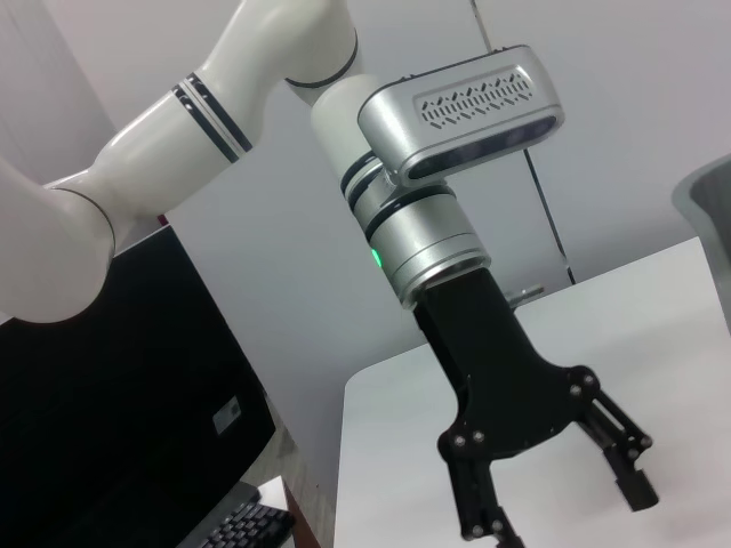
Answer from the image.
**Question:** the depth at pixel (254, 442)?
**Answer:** 98cm

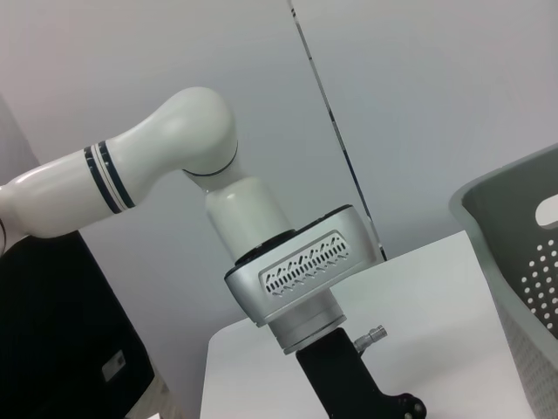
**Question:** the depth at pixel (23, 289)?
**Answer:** 77cm

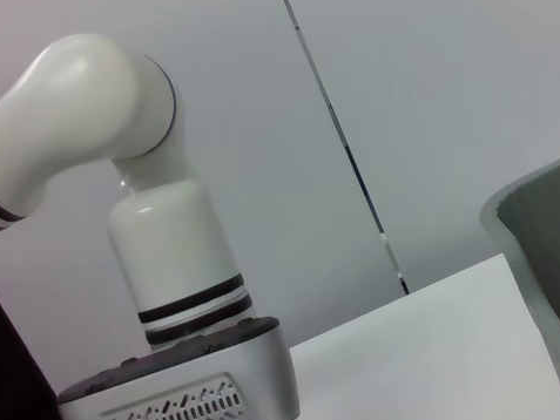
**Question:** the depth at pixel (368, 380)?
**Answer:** 65cm

